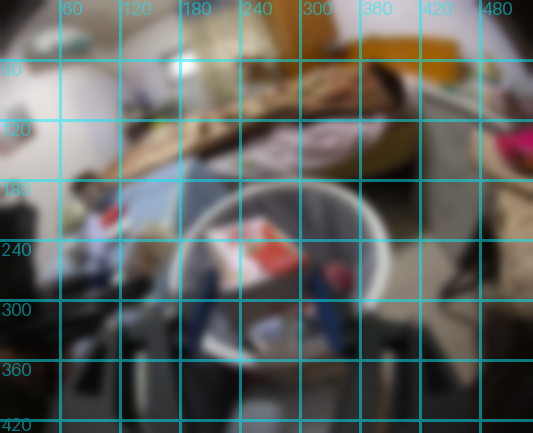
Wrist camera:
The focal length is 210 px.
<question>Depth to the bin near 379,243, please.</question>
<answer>I'd say 17.3 centimeters.</answer>
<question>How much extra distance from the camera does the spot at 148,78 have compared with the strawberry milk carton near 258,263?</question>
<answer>187.8 centimeters more distance.</answer>
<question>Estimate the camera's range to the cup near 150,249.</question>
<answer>It's about 16.5 centimeters away.</answer>
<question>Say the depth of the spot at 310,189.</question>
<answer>Around 27.6 centimeters.</answer>
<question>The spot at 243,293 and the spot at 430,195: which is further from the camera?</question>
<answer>The spot at 430,195.</answer>
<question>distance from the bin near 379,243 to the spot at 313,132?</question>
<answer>They're about 51.8 centimeters apart.</answer>
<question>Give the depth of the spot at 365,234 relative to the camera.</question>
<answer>It's roughly 21.1 centimeters from the lens.</answer>
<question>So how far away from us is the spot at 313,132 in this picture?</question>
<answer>The depth is 59.2 centimeters.</answer>
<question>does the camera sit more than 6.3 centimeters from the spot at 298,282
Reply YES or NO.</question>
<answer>YES.</answer>
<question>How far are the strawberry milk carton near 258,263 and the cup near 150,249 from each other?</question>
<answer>About 11.3 centimeters apart.</answer>
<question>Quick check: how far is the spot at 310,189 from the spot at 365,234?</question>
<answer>I get 10.1 centimeters.</answer>
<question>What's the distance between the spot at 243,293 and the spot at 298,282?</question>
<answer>They're about 3.2 centimeters apart.</answer>
